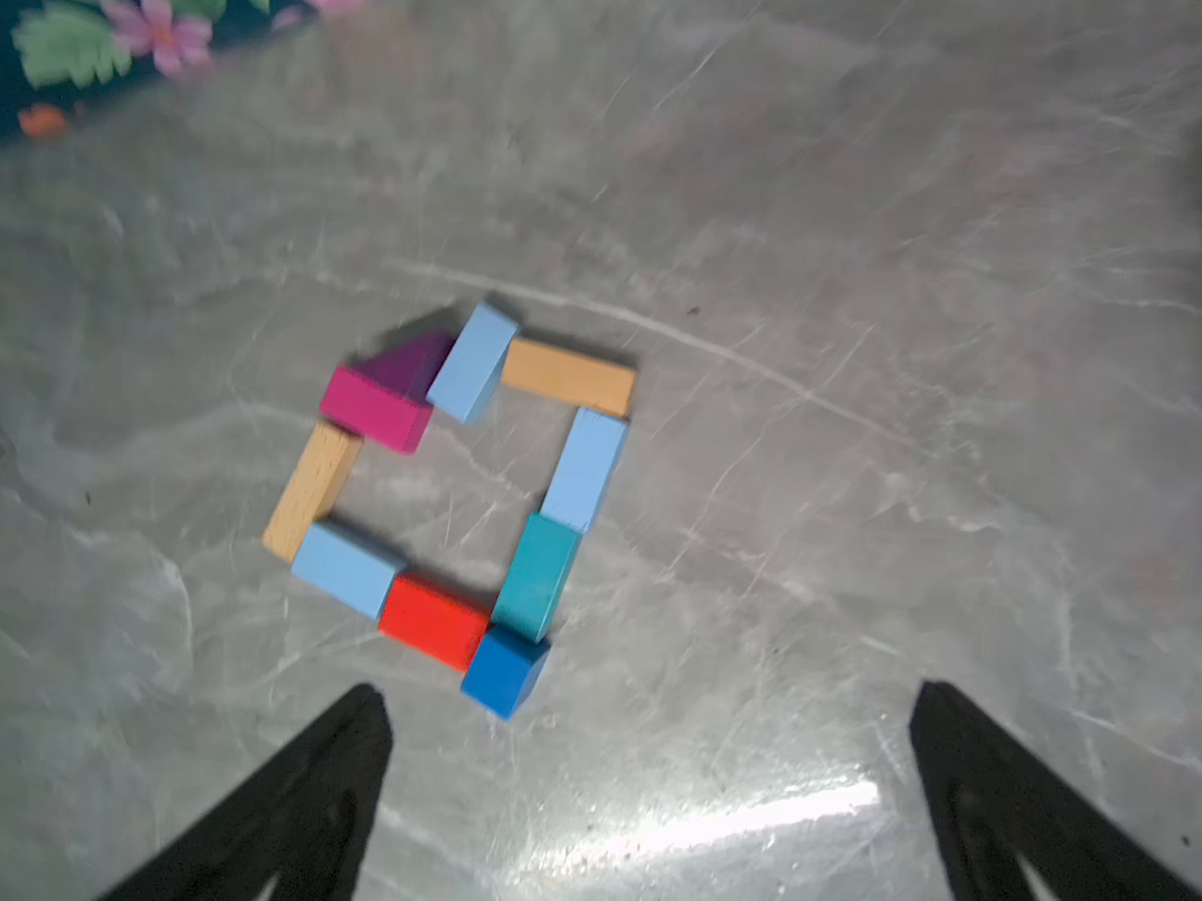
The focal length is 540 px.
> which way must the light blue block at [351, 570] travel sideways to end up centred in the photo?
right
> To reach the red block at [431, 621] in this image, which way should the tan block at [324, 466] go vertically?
down
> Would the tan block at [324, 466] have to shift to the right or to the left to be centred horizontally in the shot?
right
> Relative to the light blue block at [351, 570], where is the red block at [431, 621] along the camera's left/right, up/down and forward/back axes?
right by 2.0 inches; down by 0.9 inches; back by 0.4 inches
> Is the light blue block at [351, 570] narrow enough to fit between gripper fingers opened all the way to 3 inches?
yes
